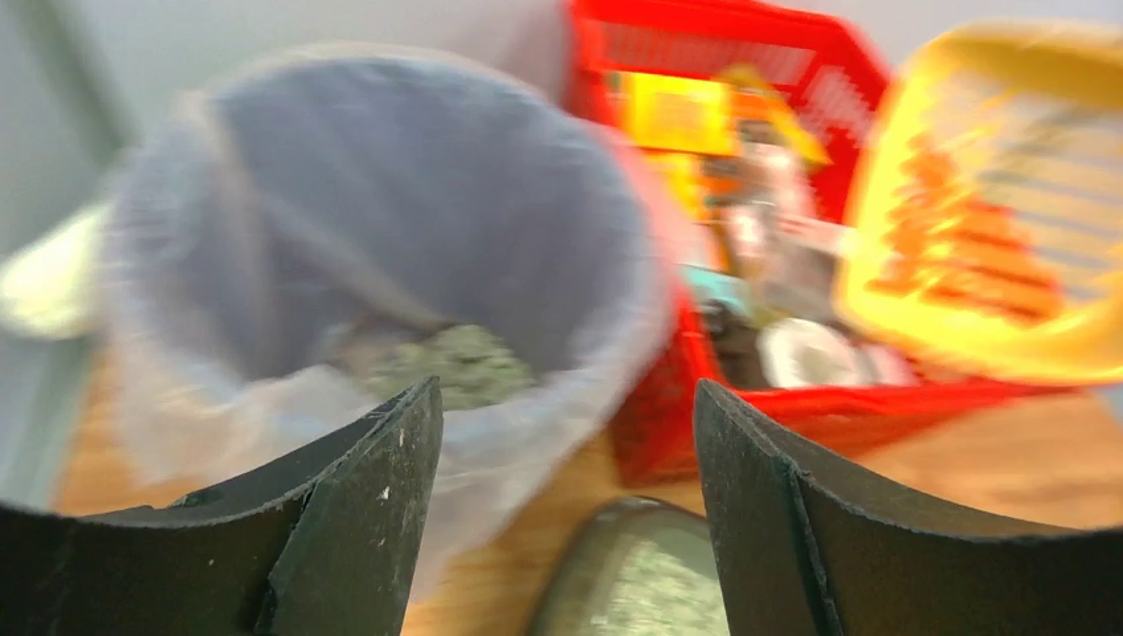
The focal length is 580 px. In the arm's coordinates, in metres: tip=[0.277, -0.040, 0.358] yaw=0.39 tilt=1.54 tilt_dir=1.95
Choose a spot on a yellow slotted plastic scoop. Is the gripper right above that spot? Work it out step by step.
Yellow slotted plastic scoop: at (980, 272)
Where the gripper would land: (517, 508)
Gap right in the image ≈ 0.140 m
Gap up in the image ≈ 0.055 m
Image right, in the arm's axes = (cos(yaw), sin(yaw)) = (cos(0.39), sin(0.39)) = (0.925, 0.380)
Image up, in the arm's axes = (-sin(yaw), cos(yaw)) = (-0.380, 0.925)
Move = gap right × image right + gap up × image up = 0.140 × (0.925, 0.380) + 0.055 × (-0.380, 0.925) = (0.109, 0.104) m
New position = tip + move = (0.277, -0.040) + (0.109, 0.104) = (0.386, 0.064) m
Length of the move = √(0.109² + 0.104²) = 0.151 m
Lined up (within 0.02 m)? 0.151 ≥ 0.02, so no
